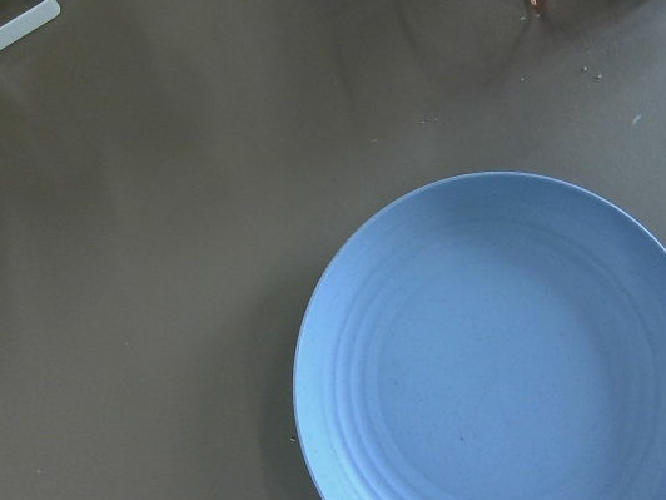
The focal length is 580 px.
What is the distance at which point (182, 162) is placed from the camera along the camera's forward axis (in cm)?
34.9

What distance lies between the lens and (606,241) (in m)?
0.324

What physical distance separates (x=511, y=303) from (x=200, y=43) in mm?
243

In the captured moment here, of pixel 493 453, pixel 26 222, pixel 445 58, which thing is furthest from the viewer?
pixel 445 58

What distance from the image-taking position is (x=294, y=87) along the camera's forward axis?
359 millimetres

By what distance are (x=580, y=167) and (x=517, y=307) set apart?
98mm

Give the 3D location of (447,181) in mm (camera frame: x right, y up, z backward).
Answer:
(62, 37, -315)

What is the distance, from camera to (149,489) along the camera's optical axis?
313mm

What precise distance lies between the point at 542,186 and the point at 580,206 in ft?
0.081

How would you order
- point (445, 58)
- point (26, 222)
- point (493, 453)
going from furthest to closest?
point (445, 58) > point (26, 222) > point (493, 453)

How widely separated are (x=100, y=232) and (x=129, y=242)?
1.7 centimetres

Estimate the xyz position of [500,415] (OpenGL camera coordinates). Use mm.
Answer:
(93, -92, -318)

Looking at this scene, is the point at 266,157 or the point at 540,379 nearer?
the point at 540,379

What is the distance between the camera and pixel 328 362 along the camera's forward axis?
0.315m

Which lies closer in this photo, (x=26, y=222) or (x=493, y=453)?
(x=493, y=453)

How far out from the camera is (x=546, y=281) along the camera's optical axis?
0.332 meters

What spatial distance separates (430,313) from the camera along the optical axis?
12.93 inches

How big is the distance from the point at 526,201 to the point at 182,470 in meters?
0.241

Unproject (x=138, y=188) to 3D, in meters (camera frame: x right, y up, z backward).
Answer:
(-0.113, 0.036, -0.345)

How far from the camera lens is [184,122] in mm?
354

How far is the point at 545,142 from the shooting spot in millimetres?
354

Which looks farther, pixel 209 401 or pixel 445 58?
pixel 445 58

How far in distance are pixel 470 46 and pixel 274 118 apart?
130 mm
